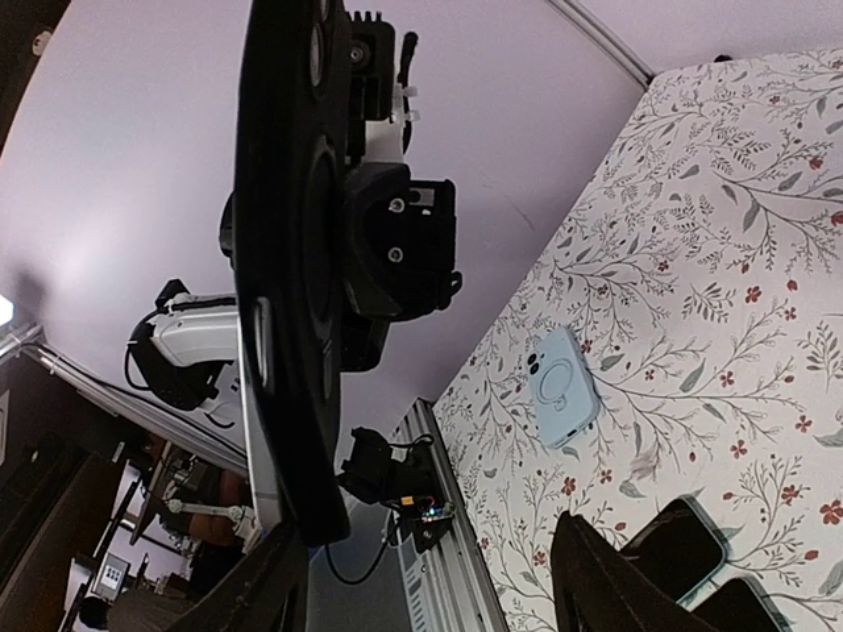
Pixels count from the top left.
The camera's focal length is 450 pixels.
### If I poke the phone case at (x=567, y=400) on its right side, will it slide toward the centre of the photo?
Yes

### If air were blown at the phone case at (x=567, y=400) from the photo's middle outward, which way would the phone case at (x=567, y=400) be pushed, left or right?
Right

